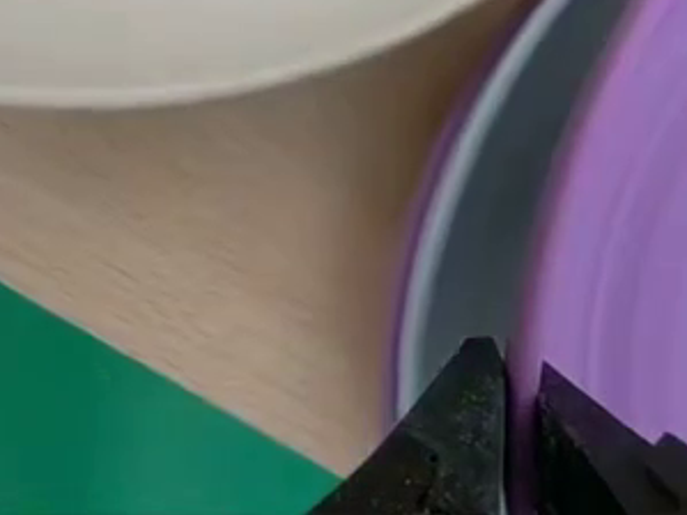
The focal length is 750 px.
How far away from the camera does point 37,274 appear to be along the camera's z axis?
0.442 ft

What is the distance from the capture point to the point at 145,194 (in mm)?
136

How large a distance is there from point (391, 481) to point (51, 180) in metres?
0.091

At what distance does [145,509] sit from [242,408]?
3.1cm

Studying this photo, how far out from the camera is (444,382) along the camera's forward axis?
9.0 centimetres

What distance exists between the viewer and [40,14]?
0.121 m

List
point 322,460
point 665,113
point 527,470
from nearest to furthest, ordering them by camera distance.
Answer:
point 527,470, point 665,113, point 322,460

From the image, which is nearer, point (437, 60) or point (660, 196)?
point (660, 196)

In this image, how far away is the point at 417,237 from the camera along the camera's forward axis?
5.72 inches

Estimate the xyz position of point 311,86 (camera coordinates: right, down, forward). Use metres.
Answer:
(-0.006, -0.032, 0.139)

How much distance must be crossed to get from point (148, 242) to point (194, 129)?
2.2 cm

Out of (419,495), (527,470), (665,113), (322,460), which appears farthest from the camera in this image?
(322,460)

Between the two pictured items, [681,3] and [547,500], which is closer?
[547,500]

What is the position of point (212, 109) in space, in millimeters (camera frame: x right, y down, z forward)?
(-23, -26, 136)

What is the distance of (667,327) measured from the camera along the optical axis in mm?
125

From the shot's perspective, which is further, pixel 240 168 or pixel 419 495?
pixel 240 168

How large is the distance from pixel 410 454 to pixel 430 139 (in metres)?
0.089

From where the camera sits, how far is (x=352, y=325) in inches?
6.03

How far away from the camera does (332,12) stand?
12.4 centimetres

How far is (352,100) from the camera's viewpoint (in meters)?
0.142

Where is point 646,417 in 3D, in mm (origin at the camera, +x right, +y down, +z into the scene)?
(53, 28, 126)

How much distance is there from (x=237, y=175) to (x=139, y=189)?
17 mm
